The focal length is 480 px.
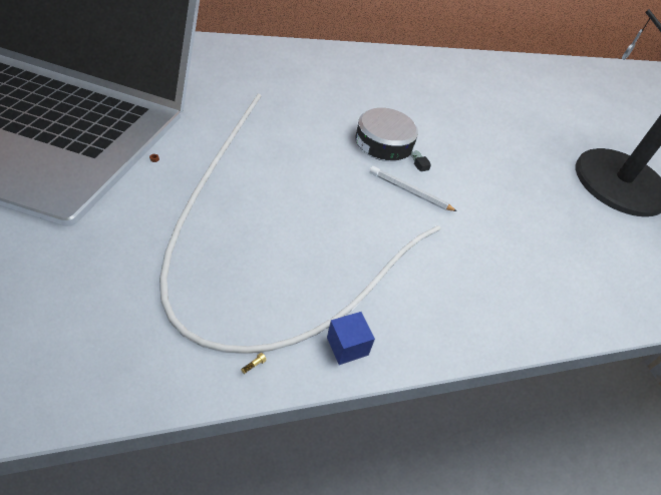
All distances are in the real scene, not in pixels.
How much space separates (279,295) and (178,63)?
345 millimetres

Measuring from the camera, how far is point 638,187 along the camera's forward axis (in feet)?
2.20

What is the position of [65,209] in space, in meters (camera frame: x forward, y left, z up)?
(0.512, 0.267, 0.038)

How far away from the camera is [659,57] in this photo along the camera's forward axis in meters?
1.14

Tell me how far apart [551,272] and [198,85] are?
0.55 metres

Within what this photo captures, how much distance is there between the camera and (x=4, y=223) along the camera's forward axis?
0.51 metres

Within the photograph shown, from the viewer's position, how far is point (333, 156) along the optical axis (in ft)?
2.12

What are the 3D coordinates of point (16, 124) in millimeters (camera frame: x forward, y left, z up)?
(586, 359, 142)

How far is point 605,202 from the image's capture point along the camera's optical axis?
25.68 inches

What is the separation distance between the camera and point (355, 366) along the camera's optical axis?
1.462ft

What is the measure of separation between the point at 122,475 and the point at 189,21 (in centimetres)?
86.1

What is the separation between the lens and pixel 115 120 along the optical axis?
24.18 inches

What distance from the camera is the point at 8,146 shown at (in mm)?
562

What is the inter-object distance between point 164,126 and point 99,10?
0.17 meters

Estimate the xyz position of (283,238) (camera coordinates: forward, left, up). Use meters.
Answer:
(0.538, 0.051, 0.009)

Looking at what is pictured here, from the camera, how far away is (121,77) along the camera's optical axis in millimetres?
648

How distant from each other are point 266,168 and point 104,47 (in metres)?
0.26

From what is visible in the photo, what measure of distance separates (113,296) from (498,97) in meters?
0.68
